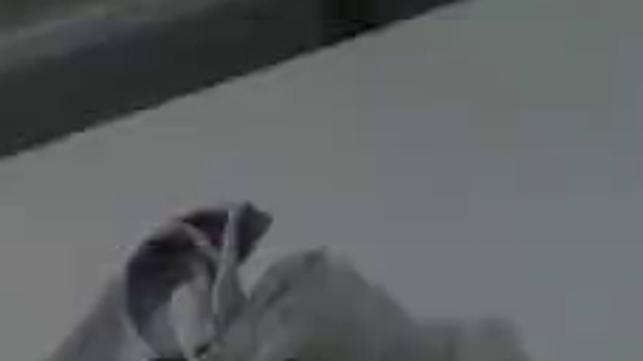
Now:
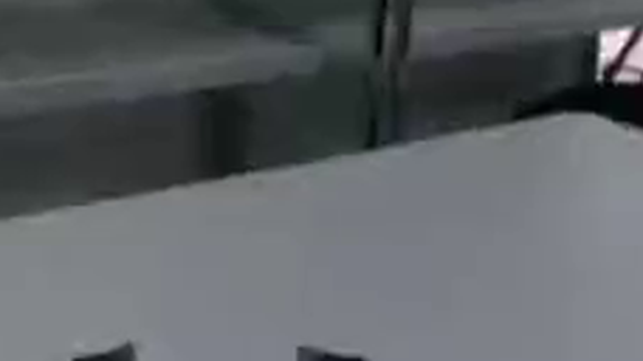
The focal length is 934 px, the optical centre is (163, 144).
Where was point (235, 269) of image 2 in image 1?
[420, 103]
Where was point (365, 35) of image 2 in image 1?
out of view
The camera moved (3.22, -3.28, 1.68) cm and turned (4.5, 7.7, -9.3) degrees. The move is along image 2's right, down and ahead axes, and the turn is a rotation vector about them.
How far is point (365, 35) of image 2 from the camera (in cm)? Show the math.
In image 1: out of view, so can't triangulate
Estimated depth ~ 127.1 cm
